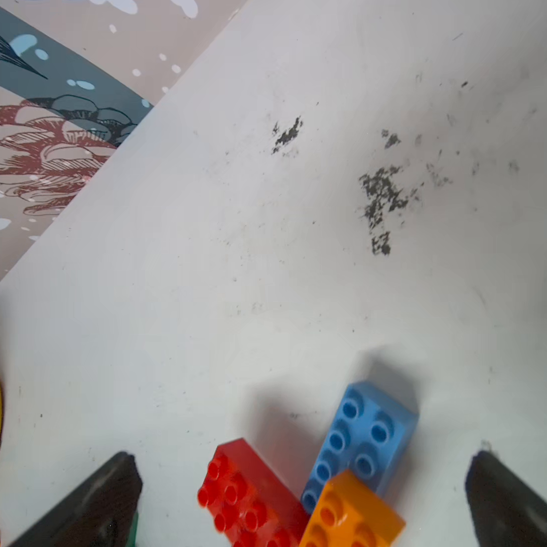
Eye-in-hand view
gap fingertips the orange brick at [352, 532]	0.06 m
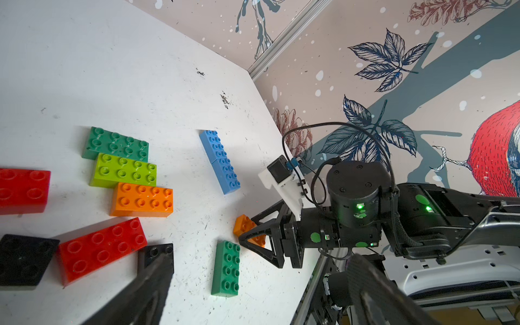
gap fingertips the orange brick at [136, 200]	0.19 m
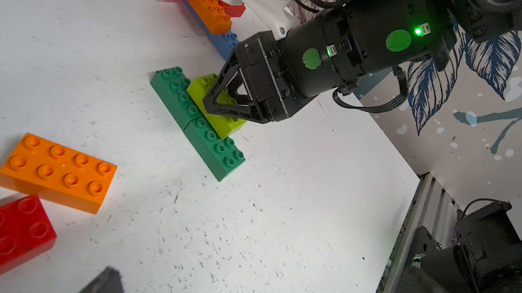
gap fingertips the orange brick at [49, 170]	0.18 m
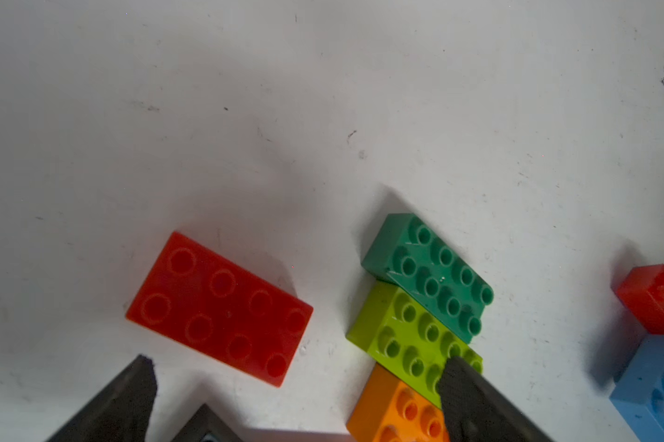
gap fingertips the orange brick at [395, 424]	0.08 m
